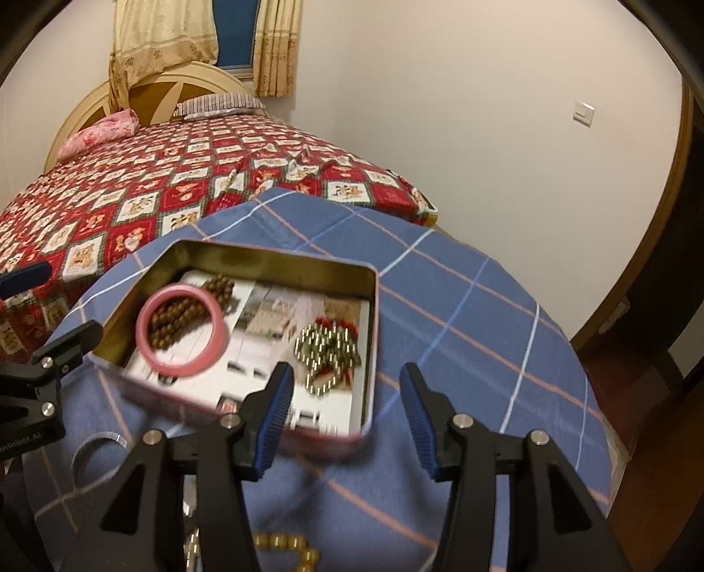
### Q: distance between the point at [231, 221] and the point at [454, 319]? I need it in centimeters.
29.5

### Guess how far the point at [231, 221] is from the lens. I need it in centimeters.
32.5

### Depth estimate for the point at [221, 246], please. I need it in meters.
0.232

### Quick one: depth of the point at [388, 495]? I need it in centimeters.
13.4

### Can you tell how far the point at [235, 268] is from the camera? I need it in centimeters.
24.9

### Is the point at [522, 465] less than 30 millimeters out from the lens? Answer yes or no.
no

